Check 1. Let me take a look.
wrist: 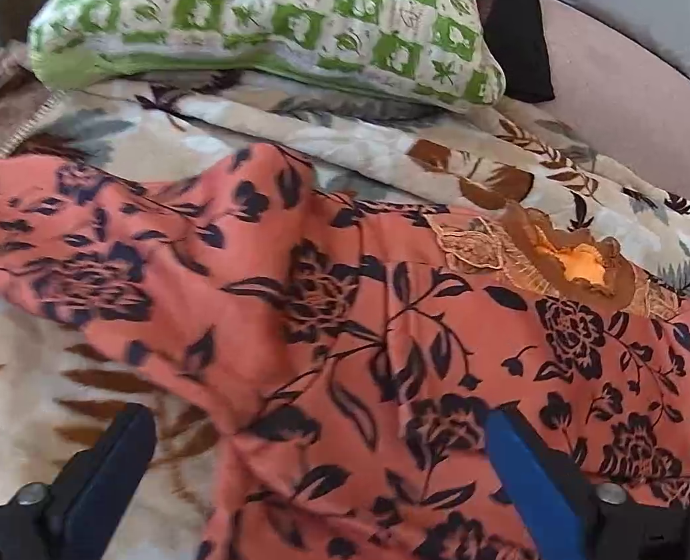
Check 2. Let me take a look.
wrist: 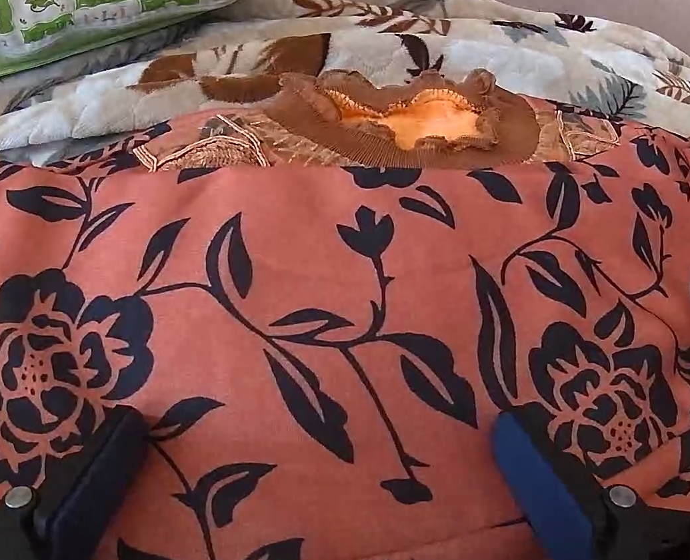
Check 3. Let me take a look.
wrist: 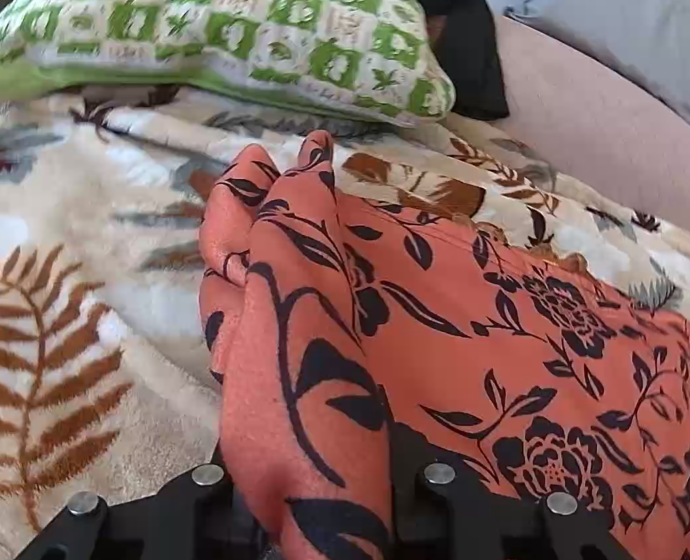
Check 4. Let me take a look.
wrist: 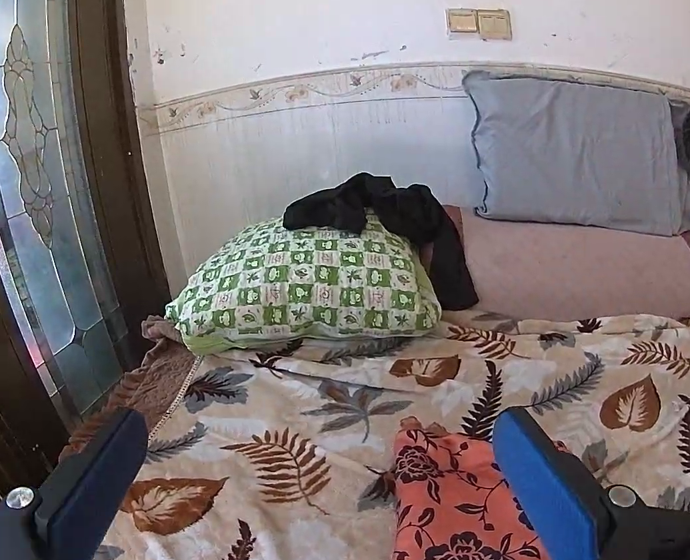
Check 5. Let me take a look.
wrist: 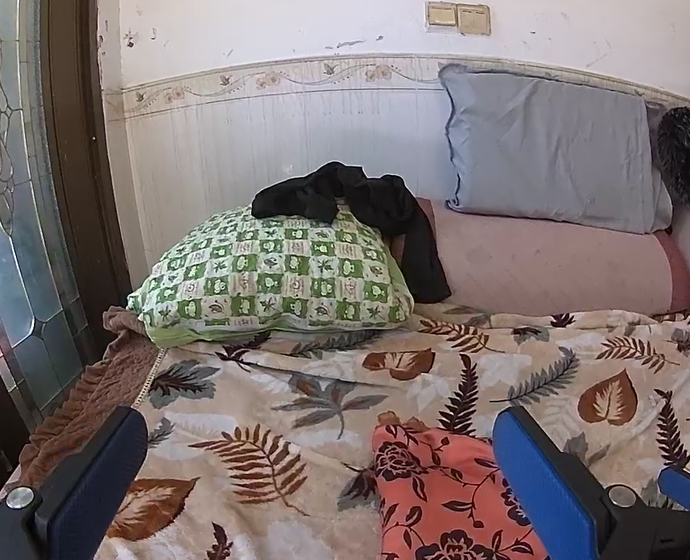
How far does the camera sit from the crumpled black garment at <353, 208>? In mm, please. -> 868 millimetres.
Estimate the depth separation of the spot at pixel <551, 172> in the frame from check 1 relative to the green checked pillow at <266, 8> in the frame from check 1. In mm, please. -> 121 millimetres.
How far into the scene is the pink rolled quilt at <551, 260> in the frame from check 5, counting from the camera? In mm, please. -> 825 millimetres.
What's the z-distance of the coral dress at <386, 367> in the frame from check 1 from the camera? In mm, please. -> 207 millimetres.
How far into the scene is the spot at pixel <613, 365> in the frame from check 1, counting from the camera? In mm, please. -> 239 millimetres.
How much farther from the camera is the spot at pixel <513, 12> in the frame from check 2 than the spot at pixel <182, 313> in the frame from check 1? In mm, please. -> 177 millimetres.
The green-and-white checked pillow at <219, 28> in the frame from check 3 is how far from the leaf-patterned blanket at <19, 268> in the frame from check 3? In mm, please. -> 250 millimetres.
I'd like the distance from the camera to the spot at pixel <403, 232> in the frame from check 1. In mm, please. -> 273 millimetres.
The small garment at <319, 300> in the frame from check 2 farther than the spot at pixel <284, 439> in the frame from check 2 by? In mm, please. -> 24 millimetres.
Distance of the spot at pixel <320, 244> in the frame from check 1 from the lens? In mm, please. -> 254 millimetres.
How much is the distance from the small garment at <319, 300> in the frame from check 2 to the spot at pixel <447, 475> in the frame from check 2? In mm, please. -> 62 millimetres.
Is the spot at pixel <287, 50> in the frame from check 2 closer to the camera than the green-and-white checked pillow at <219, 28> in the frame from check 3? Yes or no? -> Yes.
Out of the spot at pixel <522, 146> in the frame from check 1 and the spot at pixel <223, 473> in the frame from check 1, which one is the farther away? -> The spot at pixel <522, 146> in the frame from check 1.
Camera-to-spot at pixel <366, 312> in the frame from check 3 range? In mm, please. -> 191 millimetres.
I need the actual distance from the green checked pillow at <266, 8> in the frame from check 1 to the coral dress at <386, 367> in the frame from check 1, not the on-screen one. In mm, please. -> 313 millimetres.
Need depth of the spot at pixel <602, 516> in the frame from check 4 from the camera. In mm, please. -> 60 millimetres.
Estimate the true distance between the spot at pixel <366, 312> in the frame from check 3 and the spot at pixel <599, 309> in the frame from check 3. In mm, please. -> 194 millimetres.
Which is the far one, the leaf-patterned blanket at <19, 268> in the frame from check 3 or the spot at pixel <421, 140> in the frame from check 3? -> The spot at pixel <421, 140> in the frame from check 3.
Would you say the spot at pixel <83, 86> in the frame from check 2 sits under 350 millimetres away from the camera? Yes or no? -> Yes.
